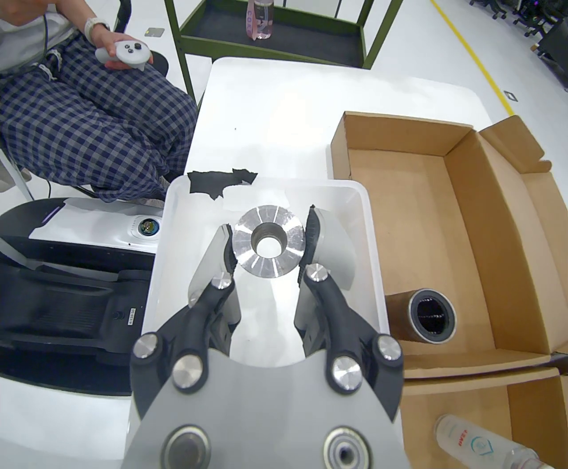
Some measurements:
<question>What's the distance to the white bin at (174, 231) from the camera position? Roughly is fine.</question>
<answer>0.20 metres.</answer>
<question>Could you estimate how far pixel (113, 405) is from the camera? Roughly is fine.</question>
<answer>0.38 metres.</answer>
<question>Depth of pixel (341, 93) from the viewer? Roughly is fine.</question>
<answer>0.40 metres.</answer>
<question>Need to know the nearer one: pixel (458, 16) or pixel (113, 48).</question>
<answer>Pixel (113, 48).</answer>
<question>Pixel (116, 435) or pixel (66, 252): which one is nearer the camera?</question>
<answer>Pixel (116, 435).</answer>
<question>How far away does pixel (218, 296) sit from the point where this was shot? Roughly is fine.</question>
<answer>0.08 metres.</answer>
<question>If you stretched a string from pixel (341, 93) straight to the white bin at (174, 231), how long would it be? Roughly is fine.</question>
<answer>0.40 metres.</answer>
